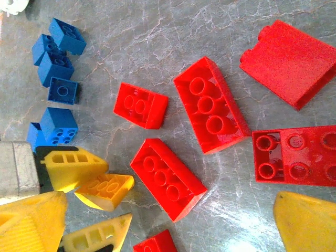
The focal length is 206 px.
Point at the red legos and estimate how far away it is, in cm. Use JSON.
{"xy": [209, 105], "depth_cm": 15.1}
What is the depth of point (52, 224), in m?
0.083
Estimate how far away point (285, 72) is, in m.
0.108
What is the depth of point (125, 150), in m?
0.225
